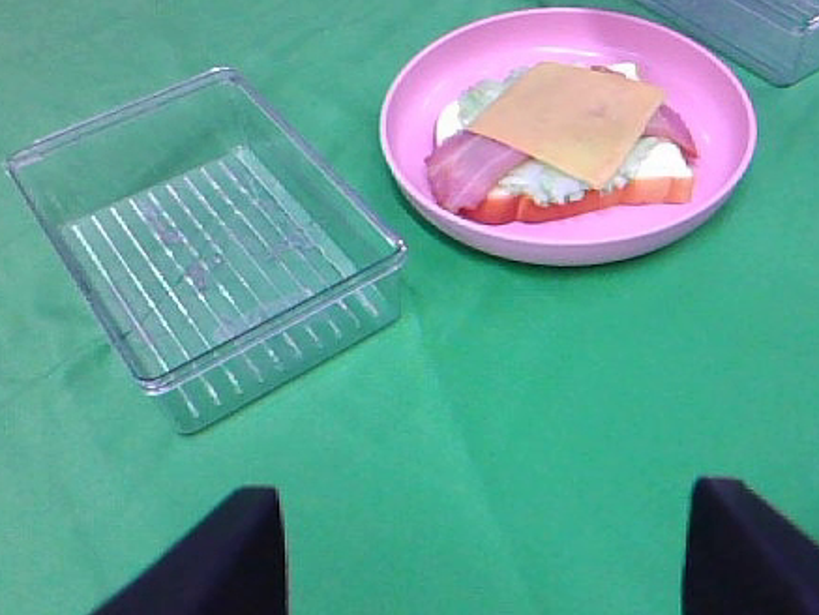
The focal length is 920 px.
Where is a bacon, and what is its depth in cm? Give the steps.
Location: (469, 162)
Opposite edges: (435, 196), (494, 141)
Size in pixels = √((494 − 435)² + (196 − 141)²) = 81 px
Physical size ≈ 4.4 cm
Distance from the camera = focal length × physical size ÷ size in pixels = 920 × 4.4 ÷ 81 = 50.0 cm
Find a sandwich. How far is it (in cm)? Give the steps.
Location: (544, 143)
Opposite edges: (429, 157), (683, 123)
Size in pixels = √((683 − 429)² + (157 − 123)²) = 256 px
Physical size ≈ 14.5 cm
Distance from the camera = focal length × physical size ÷ size in pixels = 920 × 14.5 ÷ 256 = 52.1 cm
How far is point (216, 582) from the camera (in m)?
0.09
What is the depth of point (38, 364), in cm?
45.8
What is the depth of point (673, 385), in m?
0.44
